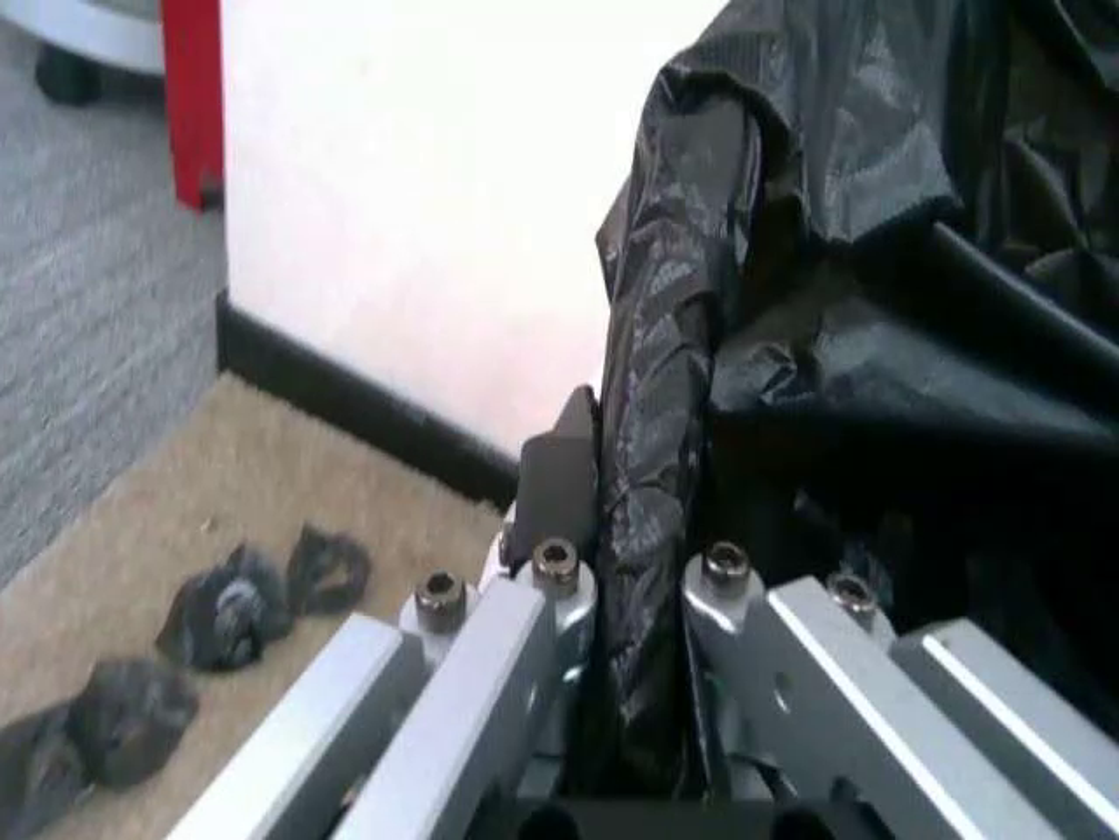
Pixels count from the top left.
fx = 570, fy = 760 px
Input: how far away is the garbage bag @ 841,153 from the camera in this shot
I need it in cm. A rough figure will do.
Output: 13 centimetres
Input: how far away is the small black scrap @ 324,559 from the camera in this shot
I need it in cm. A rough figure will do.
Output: 45 centimetres
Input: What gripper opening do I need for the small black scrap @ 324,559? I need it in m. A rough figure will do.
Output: 0.06 metres
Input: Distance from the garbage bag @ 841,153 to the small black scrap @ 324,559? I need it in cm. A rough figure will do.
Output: 43 centimetres
